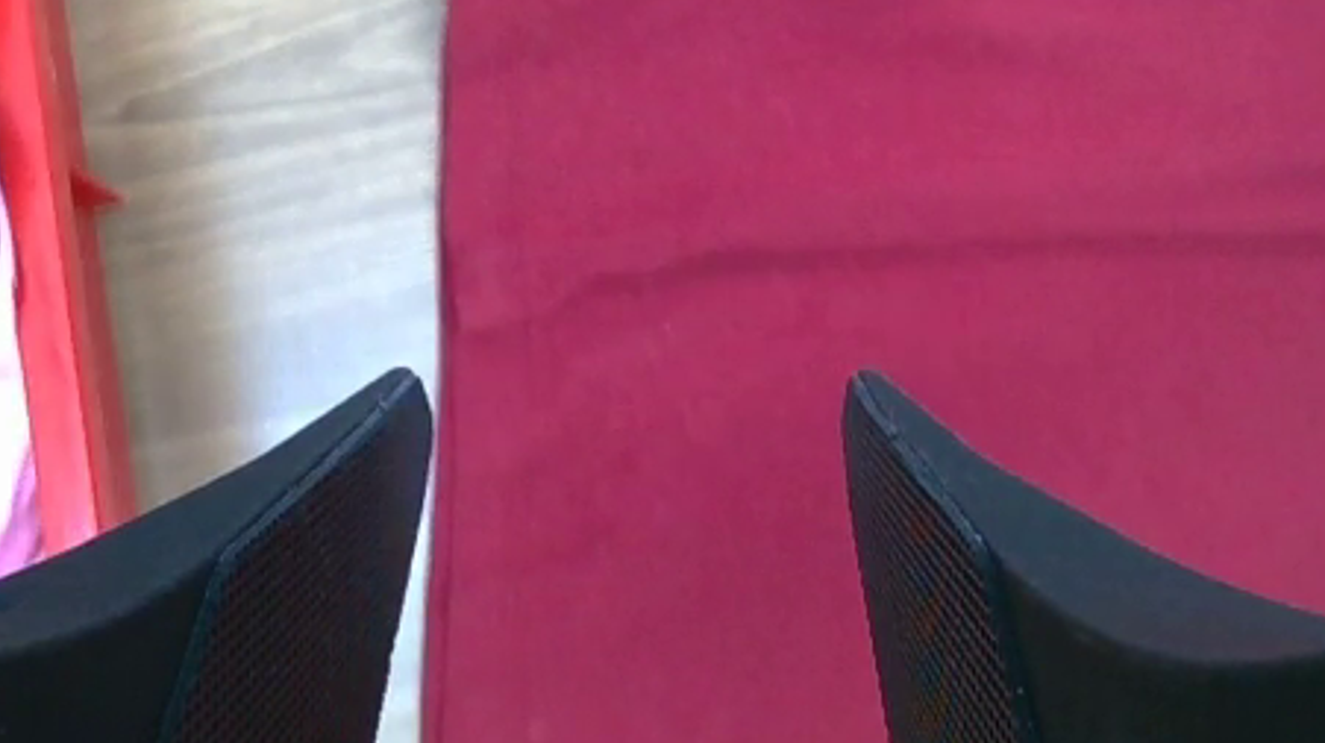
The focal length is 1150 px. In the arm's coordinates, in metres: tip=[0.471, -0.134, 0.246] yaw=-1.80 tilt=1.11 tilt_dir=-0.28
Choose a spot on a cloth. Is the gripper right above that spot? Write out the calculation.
Cloth: at (1214, 224)
Going straight down, the gripper lands at: (598, 478)
Offset right in the image ≈ 0.211 m
Offset up in the image ≈ 0.085 m
Image right, in the arm's axes = (cos(yaw), sin(yaw)) = (cos(-1.80), sin(-1.80)) = (-0.227, -0.974)
Image up, in the arm's axes = (-sin(yaw), cos(yaw)) = (0.974, -0.227)
Move = offset right * image right + offset up * image up = 0.211 * (-0.227, -0.974) + 0.085 * (0.974, -0.227) = (0.035, -0.225) m
New position = tip + move = (0.471, -0.134) + (0.035, -0.225) = (0.506, -0.359) m
Distance to move = sqrt(0.035^2 + (-0.225)^2) = 0.228 m
Lined up (within 0.02 m)? 0.228 >= 0.02, so no
